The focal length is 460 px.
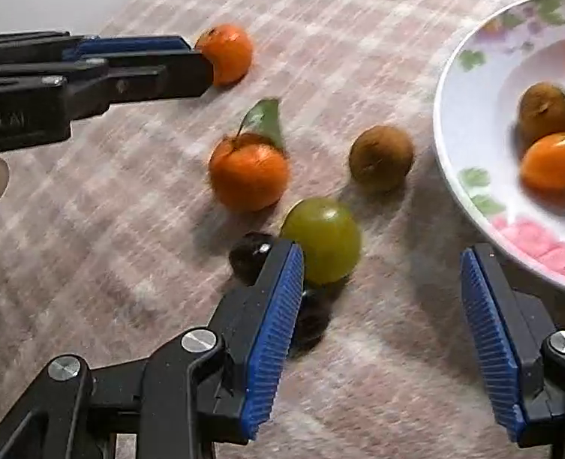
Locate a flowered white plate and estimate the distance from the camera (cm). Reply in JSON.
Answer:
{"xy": [468, 144], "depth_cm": 16.9}

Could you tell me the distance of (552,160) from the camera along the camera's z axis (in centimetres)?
15.1

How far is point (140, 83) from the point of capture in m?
0.161

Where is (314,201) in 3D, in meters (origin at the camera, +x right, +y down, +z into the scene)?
(0.012, -0.011, 0.180)

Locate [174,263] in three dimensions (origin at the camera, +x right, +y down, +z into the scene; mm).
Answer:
(-53, 18, 222)

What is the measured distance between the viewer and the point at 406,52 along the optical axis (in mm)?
248

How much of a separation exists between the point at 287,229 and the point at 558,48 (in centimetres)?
15.9

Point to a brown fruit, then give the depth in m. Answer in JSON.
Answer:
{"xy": [380, 159], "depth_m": 0.188}

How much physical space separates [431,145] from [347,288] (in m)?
0.080

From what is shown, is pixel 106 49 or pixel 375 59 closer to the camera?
pixel 106 49

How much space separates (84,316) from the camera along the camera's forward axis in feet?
0.732

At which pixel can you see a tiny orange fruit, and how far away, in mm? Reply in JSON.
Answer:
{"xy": [556, 160], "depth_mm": 150}

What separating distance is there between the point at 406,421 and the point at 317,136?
0.486 feet

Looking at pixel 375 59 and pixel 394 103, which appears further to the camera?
pixel 375 59

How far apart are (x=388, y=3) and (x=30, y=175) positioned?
29.0 centimetres

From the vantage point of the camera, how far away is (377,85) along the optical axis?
242 millimetres

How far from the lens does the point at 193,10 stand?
1.192 ft

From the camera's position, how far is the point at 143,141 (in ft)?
0.937

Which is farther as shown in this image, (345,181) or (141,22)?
(141,22)

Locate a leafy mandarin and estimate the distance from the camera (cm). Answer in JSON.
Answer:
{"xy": [248, 168], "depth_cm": 20.2}

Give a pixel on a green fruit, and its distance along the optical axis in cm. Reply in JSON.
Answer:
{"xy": [323, 238], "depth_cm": 17.3}

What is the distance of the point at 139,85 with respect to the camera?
16.1 centimetres
